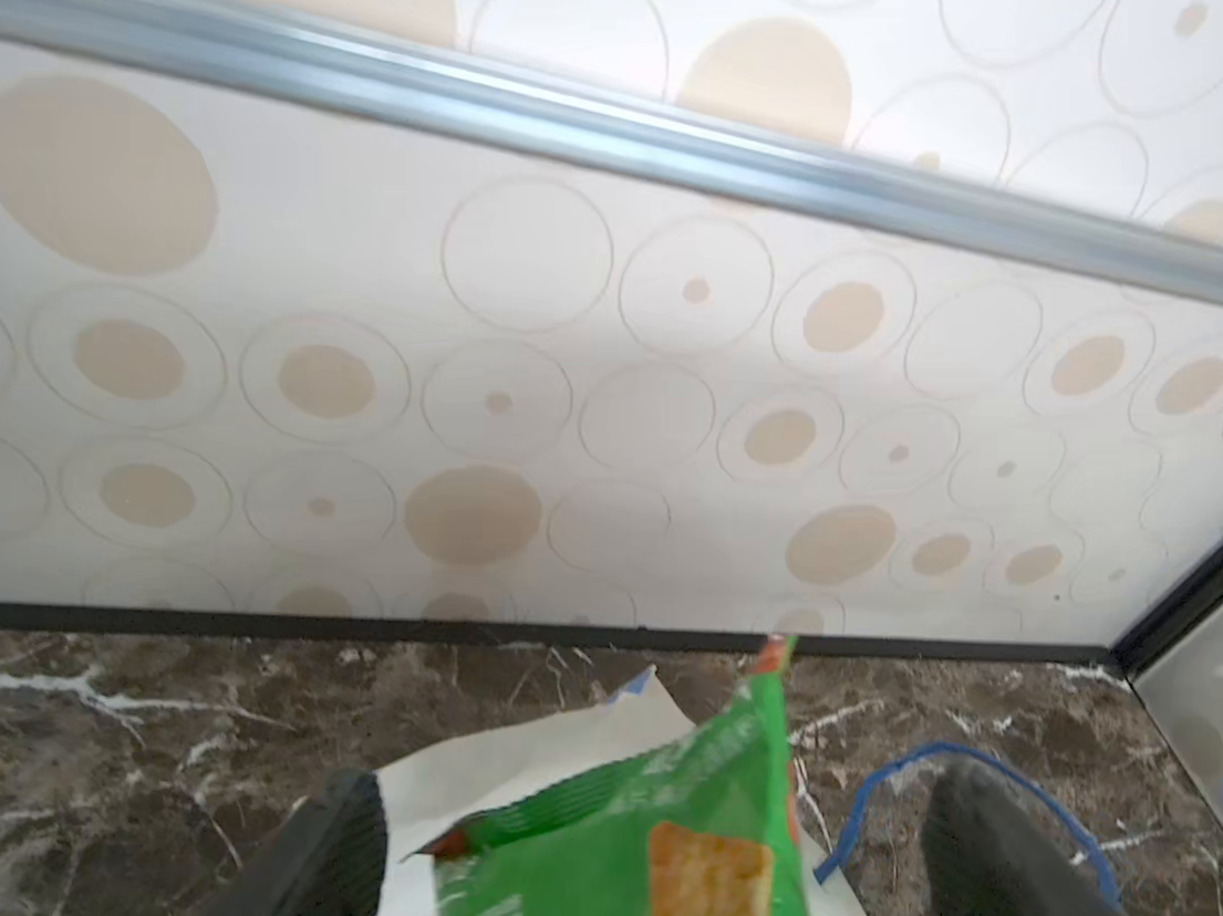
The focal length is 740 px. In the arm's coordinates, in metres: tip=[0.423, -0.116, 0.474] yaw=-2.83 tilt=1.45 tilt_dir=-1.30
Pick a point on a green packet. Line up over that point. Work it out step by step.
Green packet: at (620, 893)
Spot straight below the gripper: below the picture
Error right in the picture ~ 0.017 m
Error up in the picture ~ 0.025 m
Picture right, in the arm's axes = (cos(yaw), sin(yaw)) = (cos(-2.83), sin(-2.83)) = (-0.952, -0.307)
Picture up, in the arm's axes = (-sin(yaw), cos(yaw)) = (0.307, -0.952)
Move = error right * picture right + error up * picture up = 0.017 * (-0.952, -0.307) + 0.025 * (0.307, -0.952) = (-0.009, -0.029) m
Goal = tip + move = (0.423, -0.116) + (-0.009, -0.029) = (0.414, -0.145) m
Distance to move = sqrt((-0.009)**2 + (-0.029)**2) = 0.030 m
Lined up before the move (within 0.02 m)? 0.030 >= 0.02, so no
